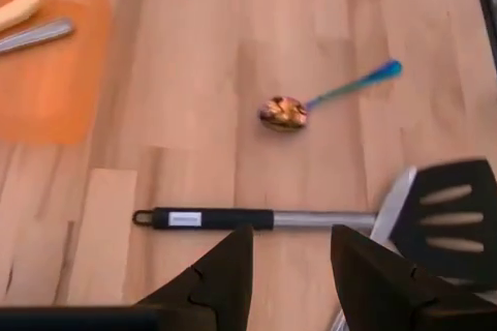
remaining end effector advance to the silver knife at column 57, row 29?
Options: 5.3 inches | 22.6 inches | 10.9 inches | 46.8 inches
10.9 inches
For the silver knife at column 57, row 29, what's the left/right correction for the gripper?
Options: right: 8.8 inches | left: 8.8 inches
left: 8.8 inches
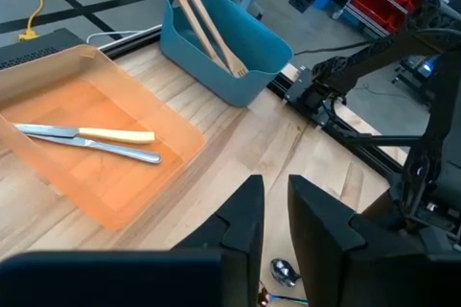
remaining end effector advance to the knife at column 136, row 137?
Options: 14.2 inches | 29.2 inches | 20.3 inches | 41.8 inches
14.2 inches
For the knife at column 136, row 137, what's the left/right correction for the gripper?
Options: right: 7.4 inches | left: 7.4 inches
left: 7.4 inches
